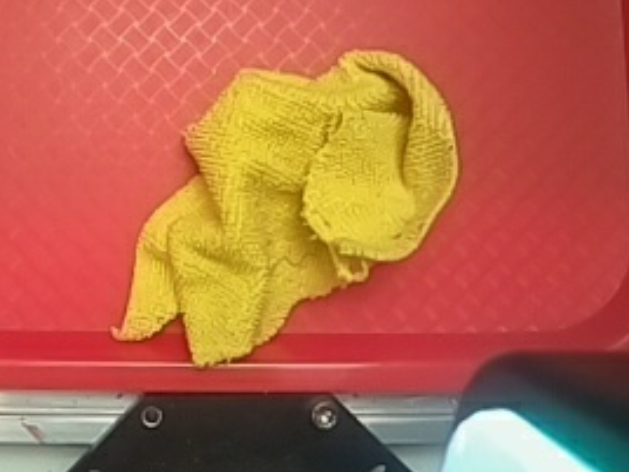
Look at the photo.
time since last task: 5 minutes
Tell me the distance from the camera to the yellow cloth @ <303, 196>.

0.264 m

Depth reading at the red tray @ <3, 45>?

0.263 m

How far into the scene is the point at <531, 196>, counting from the camera?

0.304 m

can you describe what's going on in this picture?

a crumpled yellow cloth is lying on a red tray with a woven-looking texture. below the tray's edge there's a black plate with screws over a silvery metal rail. a dark rounded shape with a bright cyan-white area sits in the bottom right corner.

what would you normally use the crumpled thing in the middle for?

it's normally used for wiping and cleaning surfaces.

The point at <491, 123> from the red tray @ <3, 45>, distance?

0.181 m

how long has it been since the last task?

it's been 5 minutes since the last task.

